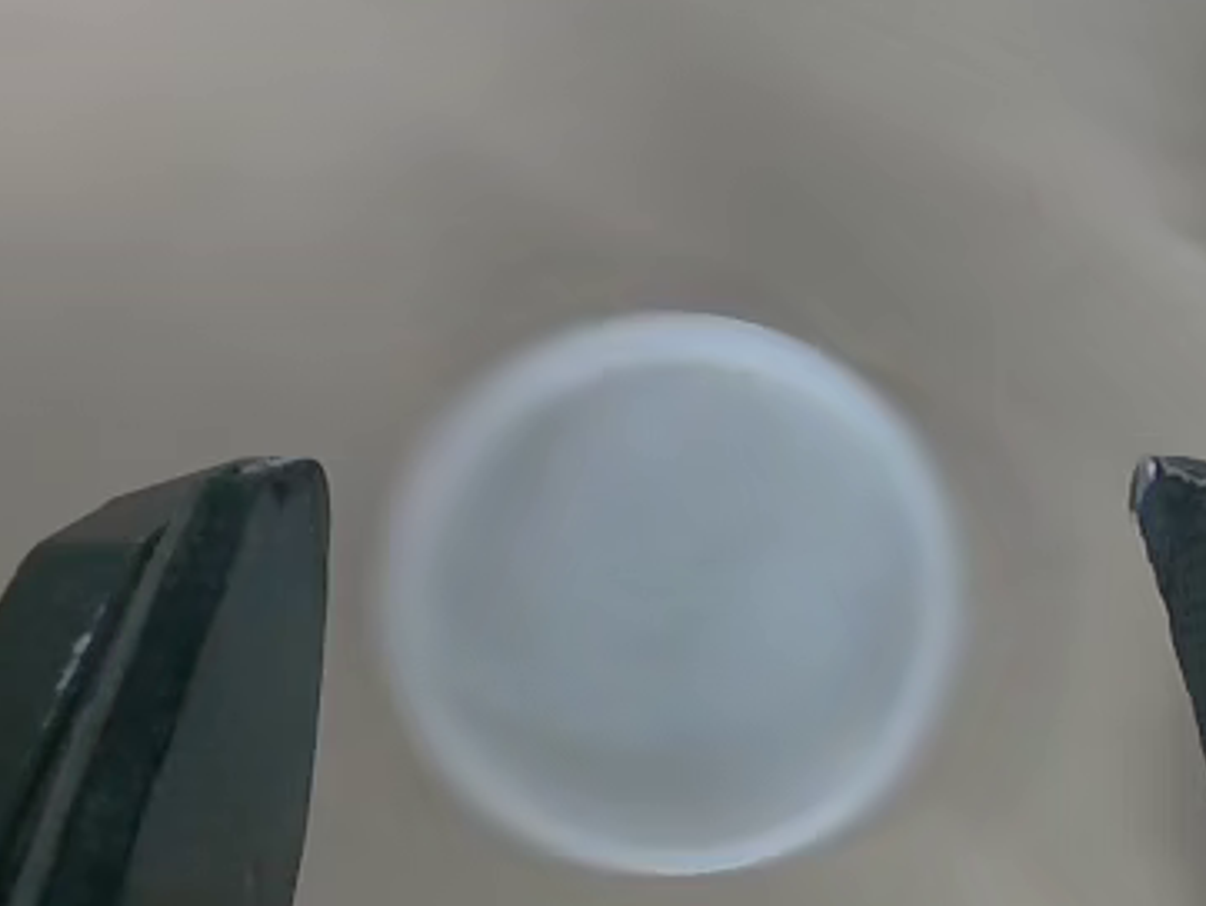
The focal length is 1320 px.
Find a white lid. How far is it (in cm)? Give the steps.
Position in the image: (674, 574)
Opposite edges: (671, 318), (671, 874)
Apparent size = 874 − 318 = 556 px
Actual size ≈ 6.3 cm
Distance = focal length × actual size ÷ apparent size = 1320 × 6.3 ÷ 556 = 15.0 cm
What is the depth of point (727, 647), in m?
0.139
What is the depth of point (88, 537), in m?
0.075
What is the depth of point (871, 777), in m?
0.128
